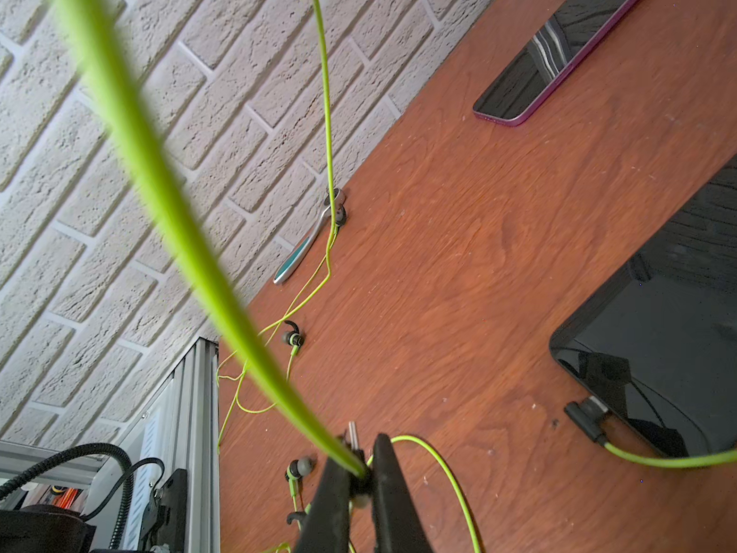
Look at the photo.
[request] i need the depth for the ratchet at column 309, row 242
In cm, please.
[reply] Maybe 42 cm.
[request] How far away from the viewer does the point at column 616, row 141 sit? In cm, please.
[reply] The depth is 20 cm.
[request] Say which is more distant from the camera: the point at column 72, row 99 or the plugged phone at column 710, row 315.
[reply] It would be the point at column 72, row 99.
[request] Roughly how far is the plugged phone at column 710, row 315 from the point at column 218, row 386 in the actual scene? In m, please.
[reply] Somewhere around 0.44 m.
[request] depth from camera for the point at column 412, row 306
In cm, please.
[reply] The point at column 412, row 306 sits about 25 cm away.
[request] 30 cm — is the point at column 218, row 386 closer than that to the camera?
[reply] No.
